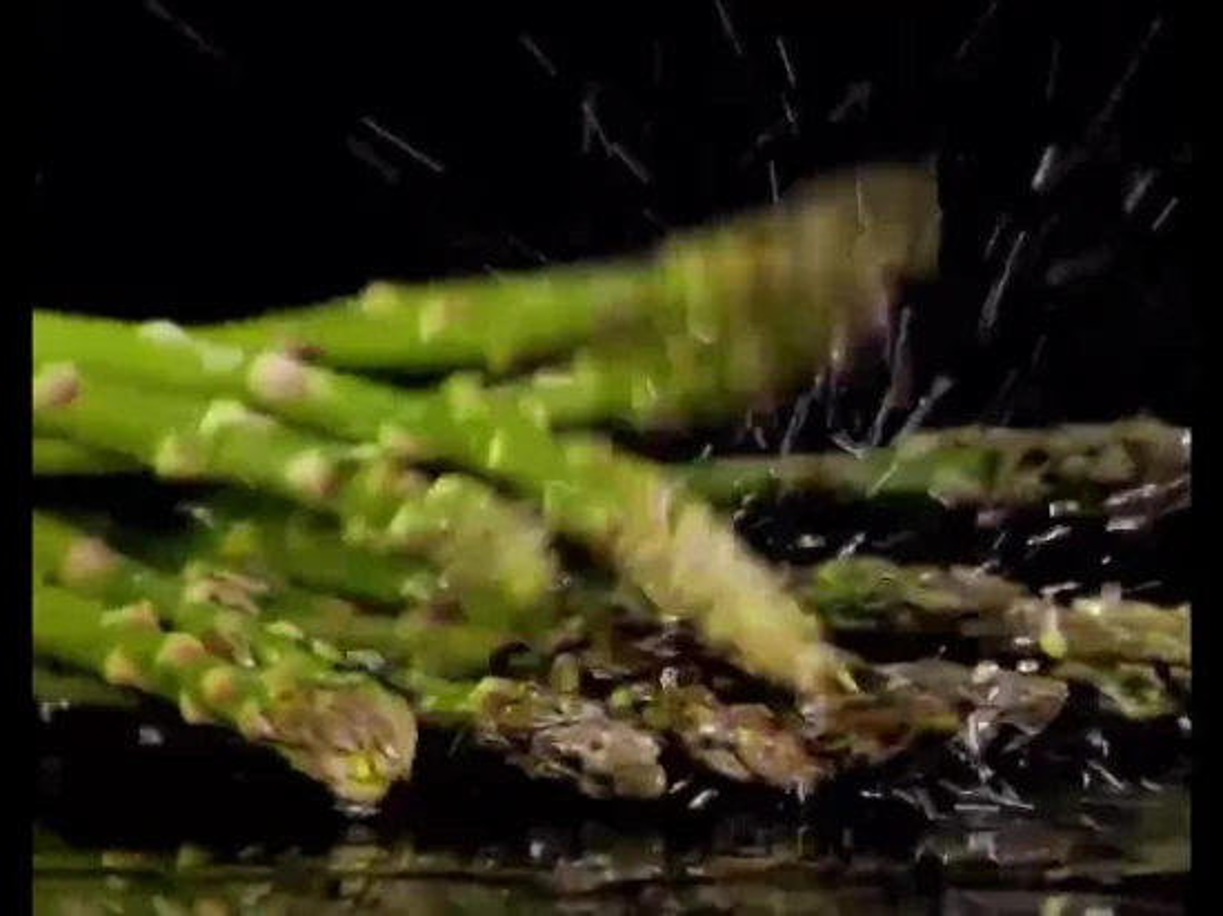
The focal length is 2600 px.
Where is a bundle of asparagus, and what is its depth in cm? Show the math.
Location: (512, 479)
Edges: (41, 514), (1179, 479)
Span in the image = √((1179 - 41)² + (514 - 479)²) = 1139 px
True span ≈ 12.0 cm
Depth = focal length × true span / span in the image = 2600 × 12.0 / 1139 = 27.4 cm
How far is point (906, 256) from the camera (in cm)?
27.4
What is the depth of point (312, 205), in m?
0.274
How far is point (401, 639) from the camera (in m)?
0.274
